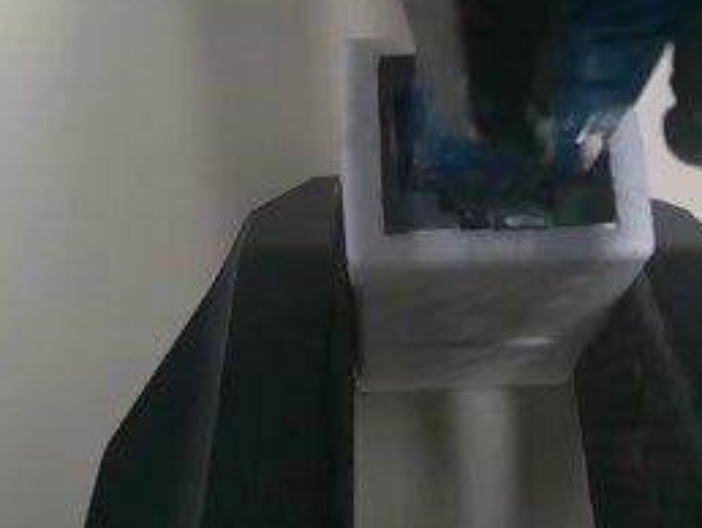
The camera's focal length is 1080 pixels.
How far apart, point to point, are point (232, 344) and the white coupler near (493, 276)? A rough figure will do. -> 2 cm
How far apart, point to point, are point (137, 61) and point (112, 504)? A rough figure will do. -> 6 cm
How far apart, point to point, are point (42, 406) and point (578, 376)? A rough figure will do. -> 5 cm
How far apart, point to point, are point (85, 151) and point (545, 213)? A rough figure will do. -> 5 cm
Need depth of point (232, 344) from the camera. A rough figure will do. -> 7 cm
